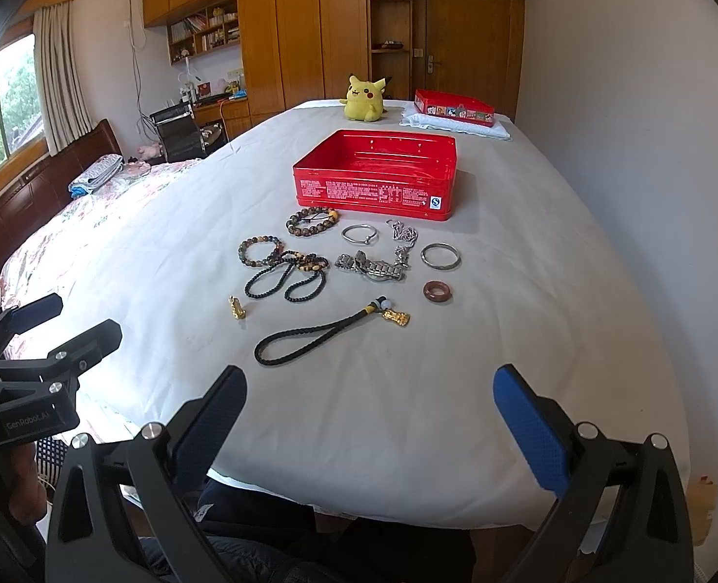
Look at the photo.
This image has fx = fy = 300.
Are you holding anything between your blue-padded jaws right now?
No, there is nothing between the blue-padded jaws.
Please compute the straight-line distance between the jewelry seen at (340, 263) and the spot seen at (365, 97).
Approx. 0.724 m.
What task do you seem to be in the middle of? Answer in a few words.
Sorting or packing jewelry
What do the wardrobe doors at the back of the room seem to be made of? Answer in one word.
Wood
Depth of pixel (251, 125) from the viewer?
Approx. 2.335 m.
